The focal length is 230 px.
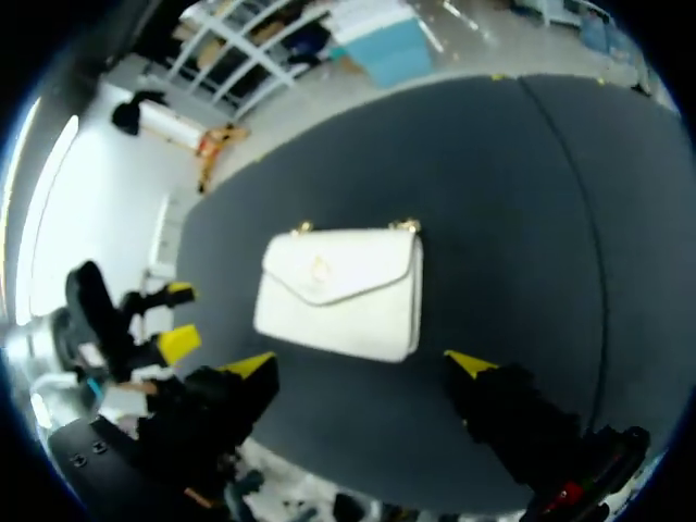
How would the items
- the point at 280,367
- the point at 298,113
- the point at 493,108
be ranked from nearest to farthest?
the point at 493,108 → the point at 280,367 → the point at 298,113

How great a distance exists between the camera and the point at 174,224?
1.93 metres

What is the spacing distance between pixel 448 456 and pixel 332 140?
529 millimetres

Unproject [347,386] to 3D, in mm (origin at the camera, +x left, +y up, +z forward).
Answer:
(16, -154, 283)

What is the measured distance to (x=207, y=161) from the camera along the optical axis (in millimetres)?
2375

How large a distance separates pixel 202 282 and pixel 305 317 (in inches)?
19.33

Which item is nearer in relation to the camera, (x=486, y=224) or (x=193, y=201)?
(x=486, y=224)

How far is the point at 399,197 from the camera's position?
0.968ft

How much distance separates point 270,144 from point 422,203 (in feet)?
7.54

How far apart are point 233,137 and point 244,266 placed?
317.2 cm

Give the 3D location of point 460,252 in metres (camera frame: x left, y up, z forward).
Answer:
(-0.114, 0.021, 0.244)

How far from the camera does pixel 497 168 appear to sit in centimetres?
23.3

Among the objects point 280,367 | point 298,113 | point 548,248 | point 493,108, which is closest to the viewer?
point 548,248

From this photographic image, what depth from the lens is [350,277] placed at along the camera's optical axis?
235 millimetres

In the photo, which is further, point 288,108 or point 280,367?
point 288,108

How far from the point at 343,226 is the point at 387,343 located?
186 millimetres

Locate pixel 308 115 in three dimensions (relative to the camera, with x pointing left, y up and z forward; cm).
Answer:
(47.7, 145.0, 177.6)

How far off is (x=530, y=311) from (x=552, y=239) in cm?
8.5

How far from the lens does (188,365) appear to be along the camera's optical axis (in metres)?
0.57

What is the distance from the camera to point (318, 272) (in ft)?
0.83

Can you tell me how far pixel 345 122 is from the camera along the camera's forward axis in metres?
0.38

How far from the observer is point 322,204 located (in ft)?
1.18

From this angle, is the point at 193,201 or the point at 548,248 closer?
the point at 548,248
